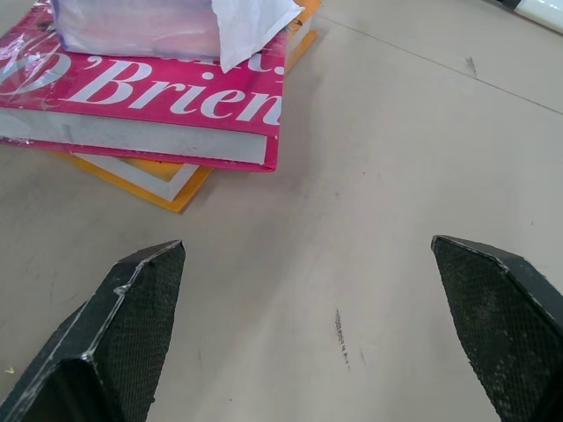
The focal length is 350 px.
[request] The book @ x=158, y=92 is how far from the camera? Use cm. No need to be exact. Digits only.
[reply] 18
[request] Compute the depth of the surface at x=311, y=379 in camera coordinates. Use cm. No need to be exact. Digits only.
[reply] 16
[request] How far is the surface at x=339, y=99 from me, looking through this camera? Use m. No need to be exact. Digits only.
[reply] 0.28
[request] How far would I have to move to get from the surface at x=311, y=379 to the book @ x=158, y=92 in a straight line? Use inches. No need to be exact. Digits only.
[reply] 6
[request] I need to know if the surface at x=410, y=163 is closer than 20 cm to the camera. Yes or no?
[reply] no
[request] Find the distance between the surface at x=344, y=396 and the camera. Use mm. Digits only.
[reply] 162
